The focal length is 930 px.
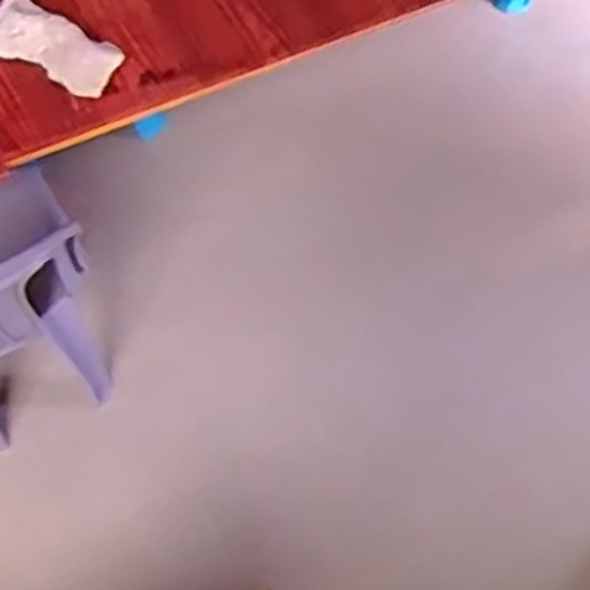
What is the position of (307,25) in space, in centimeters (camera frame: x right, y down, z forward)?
(2.0, -44.3, 152.2)

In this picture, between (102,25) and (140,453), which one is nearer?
(102,25)

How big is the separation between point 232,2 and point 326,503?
34.72 inches

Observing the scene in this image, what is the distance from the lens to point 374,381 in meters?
1.722

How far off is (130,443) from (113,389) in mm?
103

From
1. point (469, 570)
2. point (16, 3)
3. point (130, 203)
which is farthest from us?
point (130, 203)

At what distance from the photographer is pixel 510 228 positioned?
2.373 meters

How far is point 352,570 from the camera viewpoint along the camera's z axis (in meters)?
1.629

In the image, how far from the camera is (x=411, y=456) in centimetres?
168.5

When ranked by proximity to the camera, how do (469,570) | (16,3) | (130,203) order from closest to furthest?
(16,3) → (469,570) → (130,203)

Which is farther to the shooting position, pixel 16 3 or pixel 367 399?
pixel 367 399

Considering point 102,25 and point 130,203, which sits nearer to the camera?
point 102,25

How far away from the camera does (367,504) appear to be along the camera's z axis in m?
1.667

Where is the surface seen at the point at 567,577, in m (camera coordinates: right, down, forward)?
(0.457, 0.474, 1.598)

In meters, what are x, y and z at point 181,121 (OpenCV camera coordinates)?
(-0.233, -0.356, 1.906)

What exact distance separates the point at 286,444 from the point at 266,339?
198 millimetres

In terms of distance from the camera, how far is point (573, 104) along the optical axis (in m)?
2.275

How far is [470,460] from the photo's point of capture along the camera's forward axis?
167.2cm

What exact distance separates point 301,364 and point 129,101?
1.935 feet

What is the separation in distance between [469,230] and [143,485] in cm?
111.9

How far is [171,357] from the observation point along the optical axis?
1.749 metres

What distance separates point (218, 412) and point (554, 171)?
113.5 cm

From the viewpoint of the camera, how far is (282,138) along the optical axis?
79.61 inches
